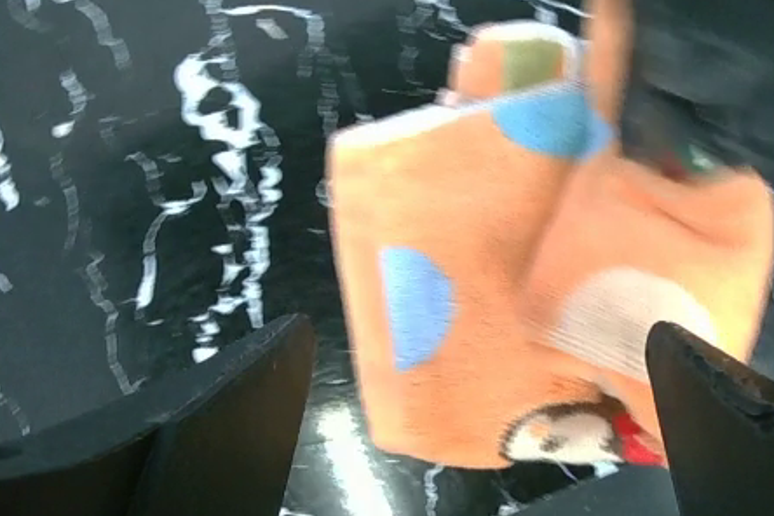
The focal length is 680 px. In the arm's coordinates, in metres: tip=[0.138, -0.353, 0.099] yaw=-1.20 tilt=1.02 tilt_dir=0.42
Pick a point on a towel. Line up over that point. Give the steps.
Towel: at (511, 258)
Where the gripper would land: (497, 348)
Offset right in the picture ~ 0.005 m
Offset up in the picture ~ 0.028 m
Picture right, in the arm's axes = (cos(yaw), sin(yaw)) = (cos(-1.20), sin(-1.20)) = (0.362, -0.932)
Picture up, in the arm's axes = (-sin(yaw), cos(yaw)) = (0.932, 0.362)
Move = offset right * picture right + offset up * picture up = 0.005 * (0.362, -0.932) + 0.028 * (0.932, 0.362) = (0.028, 0.005) m
Goal = tip + move = (0.138, -0.353) + (0.028, 0.005) = (0.166, -0.348) m
Length of the move = sqrt(0.028**2 + 0.005**2) = 0.028 m
Lined up before moving (within 0.02 m)? 0.028 >= 0.02, so no
